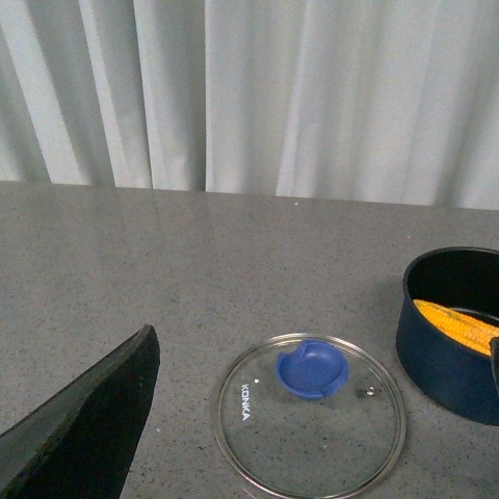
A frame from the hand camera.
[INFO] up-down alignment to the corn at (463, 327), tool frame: down by 17.0 cm
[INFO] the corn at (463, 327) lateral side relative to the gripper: right
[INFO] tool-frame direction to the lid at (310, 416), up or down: down
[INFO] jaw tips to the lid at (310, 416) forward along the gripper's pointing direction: 16.1 cm
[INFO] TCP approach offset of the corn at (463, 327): 20.9 cm
